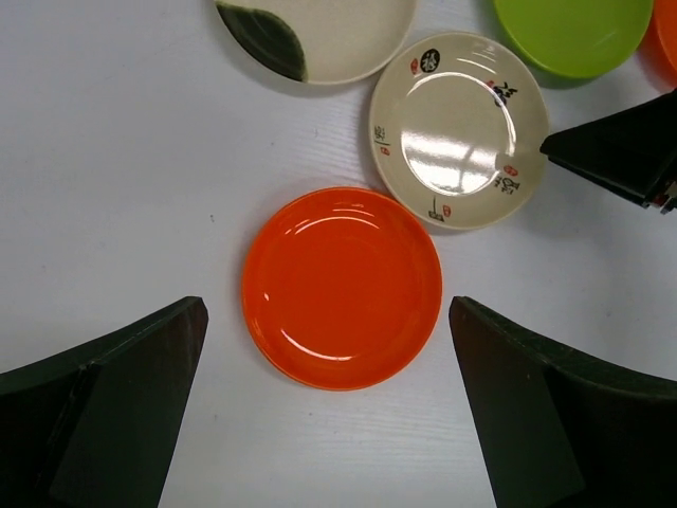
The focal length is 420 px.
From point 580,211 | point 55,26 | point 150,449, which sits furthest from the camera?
point 580,211

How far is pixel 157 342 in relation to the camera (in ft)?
0.370

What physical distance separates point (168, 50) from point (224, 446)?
0.287 meters

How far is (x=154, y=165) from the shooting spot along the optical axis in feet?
0.944

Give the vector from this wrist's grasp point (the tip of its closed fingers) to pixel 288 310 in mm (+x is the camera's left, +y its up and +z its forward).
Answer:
(33, -21, 154)

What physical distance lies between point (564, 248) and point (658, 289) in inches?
4.19

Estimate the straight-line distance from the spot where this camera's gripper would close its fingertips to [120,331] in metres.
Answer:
0.067

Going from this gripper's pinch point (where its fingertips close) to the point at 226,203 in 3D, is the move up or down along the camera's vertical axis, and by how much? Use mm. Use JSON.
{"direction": "up", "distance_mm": 57}

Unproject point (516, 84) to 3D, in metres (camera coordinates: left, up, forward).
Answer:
(-0.141, 0.142, 0.331)

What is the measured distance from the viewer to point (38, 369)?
82mm

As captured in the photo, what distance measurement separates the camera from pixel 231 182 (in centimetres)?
29.8

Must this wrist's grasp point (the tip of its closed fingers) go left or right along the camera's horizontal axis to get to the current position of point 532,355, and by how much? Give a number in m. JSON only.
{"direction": "right", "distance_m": 0.048}

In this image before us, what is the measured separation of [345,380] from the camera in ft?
1.022

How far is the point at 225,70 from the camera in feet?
0.964

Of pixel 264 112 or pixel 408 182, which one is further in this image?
pixel 408 182

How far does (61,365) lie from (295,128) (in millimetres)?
251

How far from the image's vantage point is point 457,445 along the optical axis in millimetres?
340

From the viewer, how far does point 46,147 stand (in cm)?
27.4

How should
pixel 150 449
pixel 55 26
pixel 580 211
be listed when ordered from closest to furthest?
pixel 150 449 → pixel 55 26 → pixel 580 211

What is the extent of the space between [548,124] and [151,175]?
0.308m

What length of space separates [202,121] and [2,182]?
136 millimetres

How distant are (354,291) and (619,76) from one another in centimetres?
29.8

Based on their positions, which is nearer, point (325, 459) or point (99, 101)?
point (99, 101)

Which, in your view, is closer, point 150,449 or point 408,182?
point 150,449

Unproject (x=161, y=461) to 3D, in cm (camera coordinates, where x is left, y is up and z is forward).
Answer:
(5.1, -5.7, 11.6)

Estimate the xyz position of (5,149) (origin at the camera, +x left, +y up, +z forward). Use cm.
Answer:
(22.1, 7.3, 27.0)

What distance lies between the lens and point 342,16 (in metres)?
0.307
